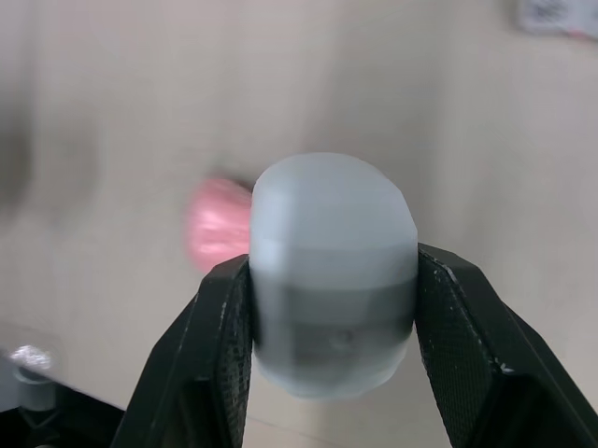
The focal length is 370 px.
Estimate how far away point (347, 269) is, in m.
0.08
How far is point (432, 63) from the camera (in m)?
0.14
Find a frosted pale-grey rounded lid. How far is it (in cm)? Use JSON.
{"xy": [332, 281], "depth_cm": 7.7}
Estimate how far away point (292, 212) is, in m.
0.08
